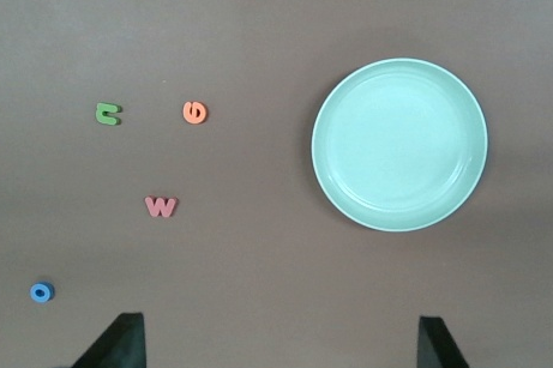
1. How far ahead, along the approach direction, is the blue plate at (x=400, y=131) from the gripper fingers?
Options: 339 cm | 38 cm | 79 cm | 164 cm
38 cm
2. How do I reposition the tool tip sideways and up or down so it's aimed at the blue plate at (x=400, y=131)?
Options: right by 11 cm; down by 5 cm | left by 11 cm; up by 5 cm | left by 11 cm; down by 5 cm | right by 11 cm; up by 5 cm
right by 11 cm; up by 5 cm
